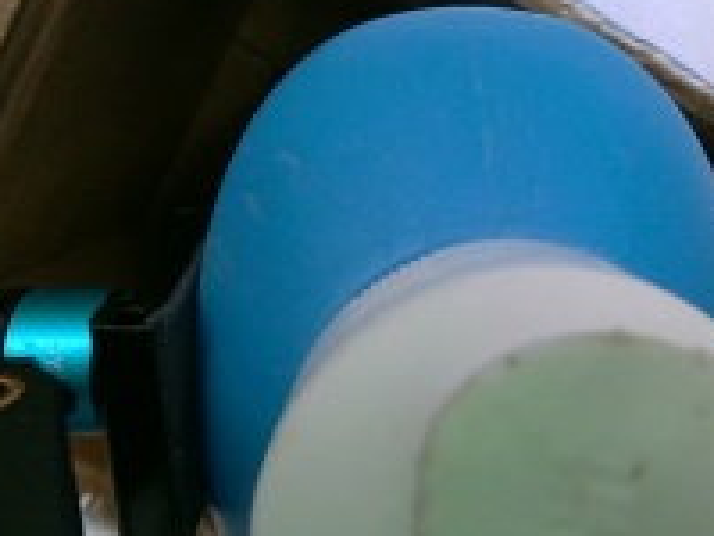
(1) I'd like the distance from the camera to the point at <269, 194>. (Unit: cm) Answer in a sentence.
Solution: It's 8.7 centimeters away.
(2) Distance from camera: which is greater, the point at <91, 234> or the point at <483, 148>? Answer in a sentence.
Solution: The point at <91, 234>, it's more distant.
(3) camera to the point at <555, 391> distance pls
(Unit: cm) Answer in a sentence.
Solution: The depth is 5.5 centimeters.
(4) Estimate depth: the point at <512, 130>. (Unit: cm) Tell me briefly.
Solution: Roughly 8.1 centimeters from the viewpoint.
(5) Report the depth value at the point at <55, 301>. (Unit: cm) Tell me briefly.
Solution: Around 8.9 centimeters.
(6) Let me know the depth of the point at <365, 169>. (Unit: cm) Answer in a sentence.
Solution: The depth is 8.2 centimeters.
